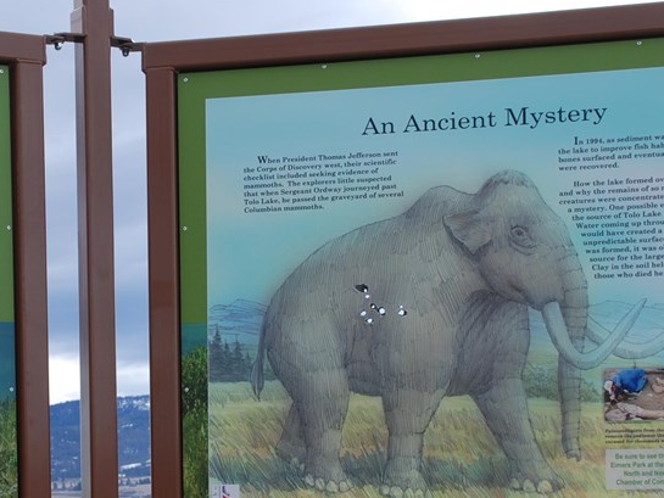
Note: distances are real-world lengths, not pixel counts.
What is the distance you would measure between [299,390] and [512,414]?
2.88 feet

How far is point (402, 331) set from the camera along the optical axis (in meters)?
6.00

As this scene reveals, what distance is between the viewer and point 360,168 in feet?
20.0

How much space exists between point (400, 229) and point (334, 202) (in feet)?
0.98

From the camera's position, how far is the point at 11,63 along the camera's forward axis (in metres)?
5.95

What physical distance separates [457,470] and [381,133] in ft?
4.76

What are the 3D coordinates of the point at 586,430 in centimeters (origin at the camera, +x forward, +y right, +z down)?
(591, 103, 74)

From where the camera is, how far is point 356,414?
5954 mm

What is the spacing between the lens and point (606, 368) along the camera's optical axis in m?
5.93

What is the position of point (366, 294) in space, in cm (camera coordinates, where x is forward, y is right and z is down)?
(601, 14, 19)

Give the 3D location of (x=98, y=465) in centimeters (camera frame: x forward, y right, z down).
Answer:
(581, -97, 91)

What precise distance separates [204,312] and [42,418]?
32.5 inches

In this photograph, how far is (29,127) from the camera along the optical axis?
594cm

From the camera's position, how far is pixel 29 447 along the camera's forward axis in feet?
18.9

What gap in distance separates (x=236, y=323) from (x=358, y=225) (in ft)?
2.17

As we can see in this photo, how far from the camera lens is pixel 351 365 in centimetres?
598

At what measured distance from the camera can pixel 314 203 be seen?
607 centimetres

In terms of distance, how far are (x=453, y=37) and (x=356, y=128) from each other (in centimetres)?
56
